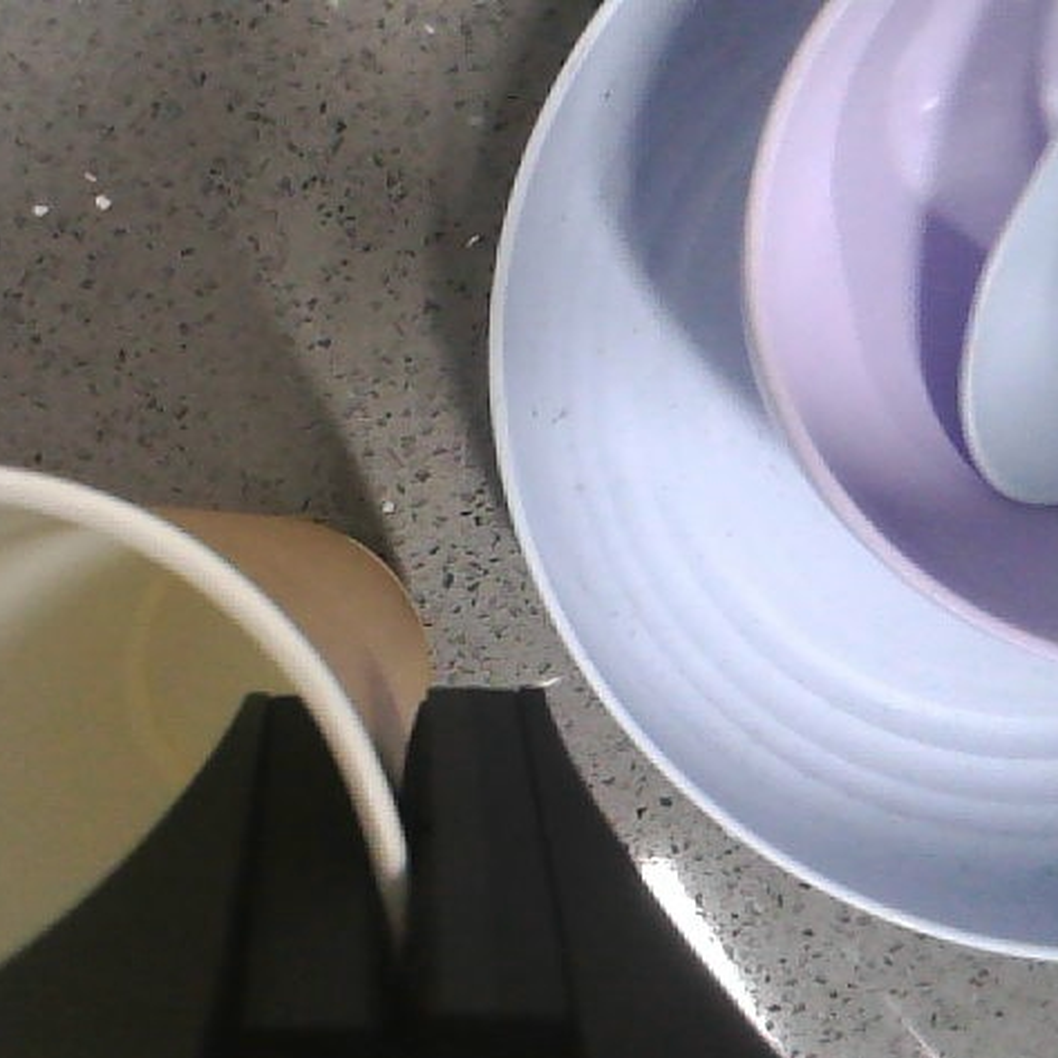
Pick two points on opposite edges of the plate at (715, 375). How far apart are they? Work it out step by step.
Physical size: about 18.3 cm
Opposite edges: (568, 60), (981, 946)
Size in pixels = sqrt((981 - 568)^2 + (946 - 60)^2) = 978 px
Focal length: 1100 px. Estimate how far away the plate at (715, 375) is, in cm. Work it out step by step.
Depth = focal length * physical size / size in pixels = 1100 * 18.3 / 978 = 20.6 cm
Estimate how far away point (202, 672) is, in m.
0.190
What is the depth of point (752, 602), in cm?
22.9
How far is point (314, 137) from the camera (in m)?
0.243
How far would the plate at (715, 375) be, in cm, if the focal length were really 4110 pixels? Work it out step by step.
Depth = focal length * physical size / size in pixels = 4110 * 18.3 / 978 = 76.9 cm
